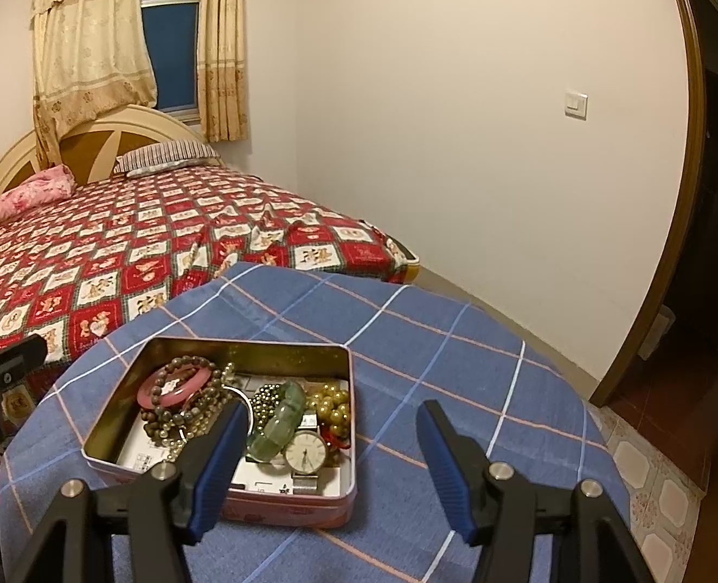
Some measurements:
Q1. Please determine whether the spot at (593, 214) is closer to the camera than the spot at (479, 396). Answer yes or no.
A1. No

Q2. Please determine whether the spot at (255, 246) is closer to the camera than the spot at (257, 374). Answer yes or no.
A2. No

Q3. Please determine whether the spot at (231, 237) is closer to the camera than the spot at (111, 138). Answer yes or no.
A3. Yes

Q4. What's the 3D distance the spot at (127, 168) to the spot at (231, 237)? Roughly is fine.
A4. Around 148 centimeters, point to point.

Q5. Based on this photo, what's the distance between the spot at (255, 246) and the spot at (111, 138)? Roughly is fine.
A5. They're about 193 centimeters apart.

